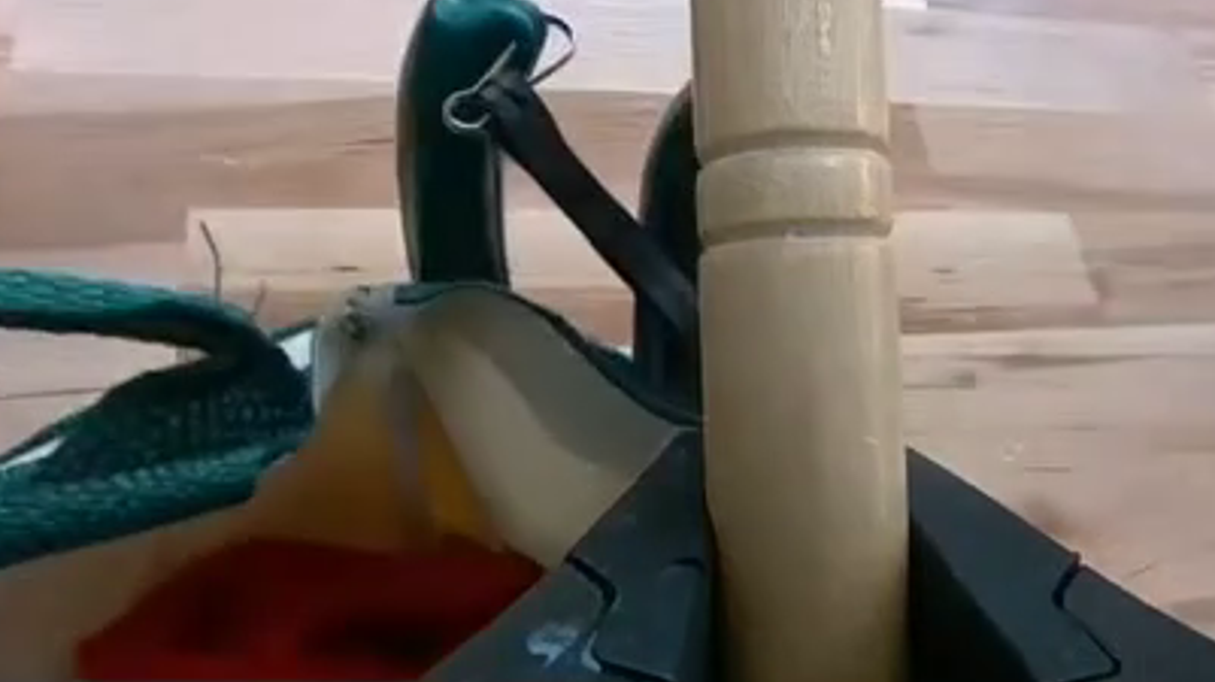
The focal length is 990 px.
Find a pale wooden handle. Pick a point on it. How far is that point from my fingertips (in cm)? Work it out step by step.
Where the fingertips would meet: pixel (782, 483), depth ≈ 11.0 cm
Pale wooden handle: pixel (798, 334), depth ≈ 8.1 cm
Ahead = object depth − fingertip depth = 8.1 − 11.0 = -2.9 cm
Right of the fingertips ≈ -0.1 cm
Down from the fingertips ≈ -1.7 cm
Total distance = √(ahead² + right² + down²) = √((-2.9)² + (-0.1)² + (-1.7)²) = 3.4 cm
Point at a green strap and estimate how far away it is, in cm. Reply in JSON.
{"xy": [171, 431], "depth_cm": 12.9}
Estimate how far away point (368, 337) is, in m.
0.133
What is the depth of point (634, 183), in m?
0.305
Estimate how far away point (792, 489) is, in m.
0.080
